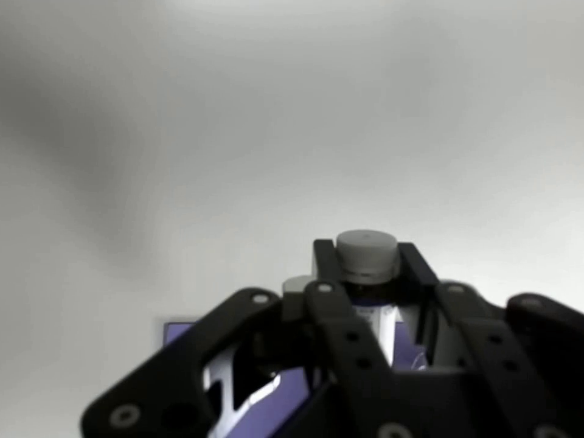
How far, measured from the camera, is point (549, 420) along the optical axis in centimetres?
7.3

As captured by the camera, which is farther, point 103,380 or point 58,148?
point 103,380

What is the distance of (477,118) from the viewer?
1.008ft

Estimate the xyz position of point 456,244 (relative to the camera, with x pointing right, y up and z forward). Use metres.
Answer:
(0.117, -0.018, 0.319)

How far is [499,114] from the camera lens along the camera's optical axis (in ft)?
1.026

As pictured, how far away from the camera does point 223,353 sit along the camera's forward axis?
0.322ft

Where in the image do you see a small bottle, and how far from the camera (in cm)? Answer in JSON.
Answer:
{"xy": [368, 249], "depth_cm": 15.2}

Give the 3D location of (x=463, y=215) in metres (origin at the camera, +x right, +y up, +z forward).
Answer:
(0.121, 0.002, 0.317)

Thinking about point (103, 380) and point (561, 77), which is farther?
point (561, 77)

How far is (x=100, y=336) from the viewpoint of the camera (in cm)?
25.0

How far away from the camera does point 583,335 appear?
0.352 ft

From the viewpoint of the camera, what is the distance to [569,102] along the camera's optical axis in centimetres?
33.1

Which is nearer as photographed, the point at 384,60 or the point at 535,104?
the point at 384,60

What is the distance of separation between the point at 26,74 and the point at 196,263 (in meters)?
0.130

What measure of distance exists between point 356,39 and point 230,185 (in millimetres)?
117

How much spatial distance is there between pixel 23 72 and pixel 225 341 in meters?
0.193

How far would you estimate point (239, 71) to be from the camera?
0.824 ft

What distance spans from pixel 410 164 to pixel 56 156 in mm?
211
